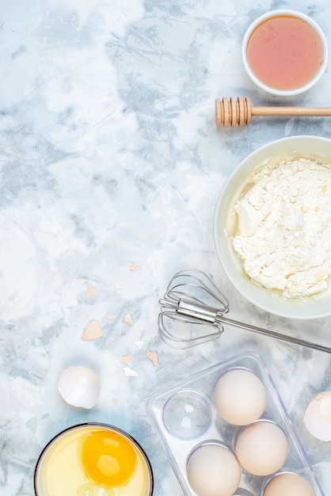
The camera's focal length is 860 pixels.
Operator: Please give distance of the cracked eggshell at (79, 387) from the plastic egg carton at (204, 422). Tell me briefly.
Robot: Approximately 11.6 centimetres.
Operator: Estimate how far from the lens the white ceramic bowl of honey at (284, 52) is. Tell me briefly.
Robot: 75.3 centimetres or so.
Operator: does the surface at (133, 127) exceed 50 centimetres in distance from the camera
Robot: yes
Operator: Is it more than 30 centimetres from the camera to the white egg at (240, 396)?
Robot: yes
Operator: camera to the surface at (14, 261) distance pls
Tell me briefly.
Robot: About 78.1 centimetres.
